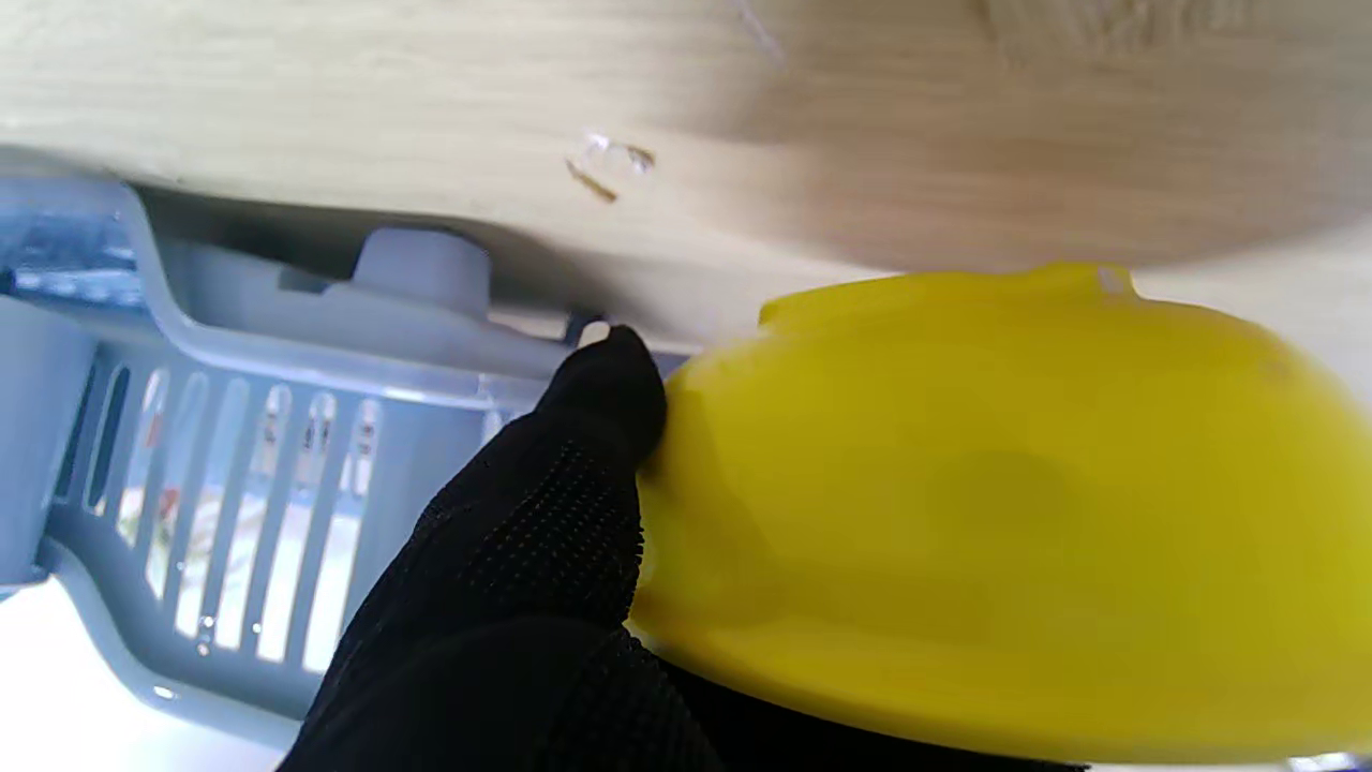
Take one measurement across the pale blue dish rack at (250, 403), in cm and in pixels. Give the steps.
True size ≈ 17.4 cm
Edges: (201, 721), (283, 264)
Apparent size = sqrt((283 - 201)^2 + (721 - 264)^2) = 464 px
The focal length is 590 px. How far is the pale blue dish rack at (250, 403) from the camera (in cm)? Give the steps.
Distance = focal length * true size / apparent size = 590 * 17.4 / 464 = 22.1 cm
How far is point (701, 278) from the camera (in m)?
0.262
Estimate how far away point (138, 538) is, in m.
0.234
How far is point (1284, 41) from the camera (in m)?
0.078
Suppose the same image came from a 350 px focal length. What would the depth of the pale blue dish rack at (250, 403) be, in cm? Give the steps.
Distance = focal length * true size / apparent size = 350 * 17.4 / 464 = 13.1 cm
